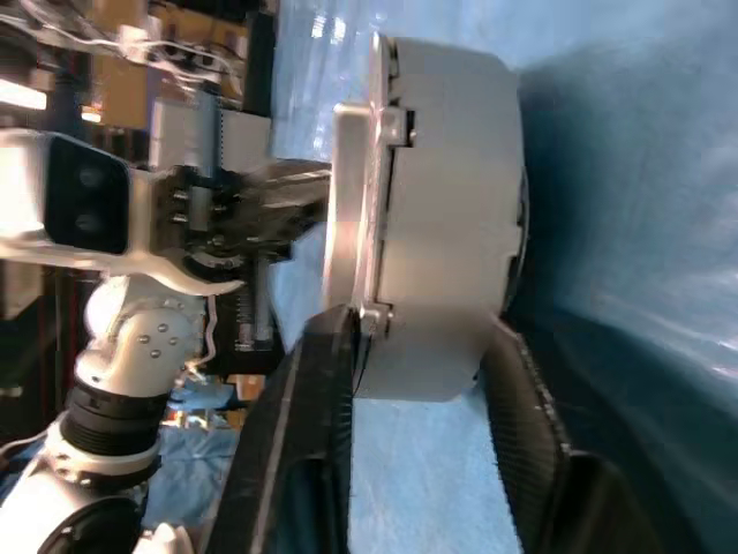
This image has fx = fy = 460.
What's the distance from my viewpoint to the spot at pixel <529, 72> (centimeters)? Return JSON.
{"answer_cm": 11.7}
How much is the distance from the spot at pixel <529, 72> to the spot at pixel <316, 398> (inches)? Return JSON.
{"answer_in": 4.0}
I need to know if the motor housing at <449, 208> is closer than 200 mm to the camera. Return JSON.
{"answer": true}
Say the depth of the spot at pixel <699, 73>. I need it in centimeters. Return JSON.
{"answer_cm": 7.6}
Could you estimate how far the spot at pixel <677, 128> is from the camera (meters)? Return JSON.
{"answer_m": 0.079}
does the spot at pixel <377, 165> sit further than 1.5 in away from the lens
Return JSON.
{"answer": true}
